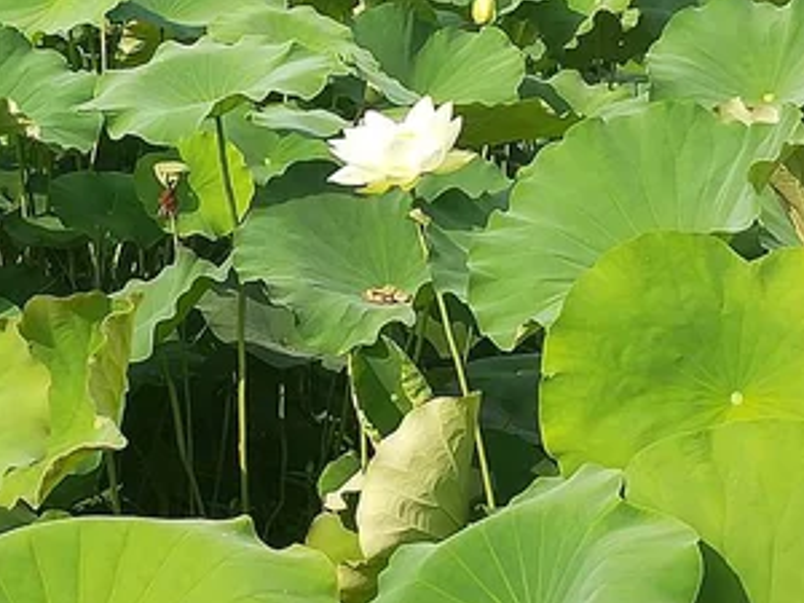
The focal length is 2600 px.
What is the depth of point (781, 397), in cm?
333.0
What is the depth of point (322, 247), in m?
4.13
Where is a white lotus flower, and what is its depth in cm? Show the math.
Position in the image: (400, 148)
Edge pixels: (330, 178), (462, 127)
Apparent size = √((462 - 330)² + (178 - 127)²) = 142 px
Actual size ≈ 20.5 cm
Distance from the camera = focal length · actual size / apparent size = 2600 · 20.5 / 142 = 375.4 cm
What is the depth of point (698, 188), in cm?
391.2
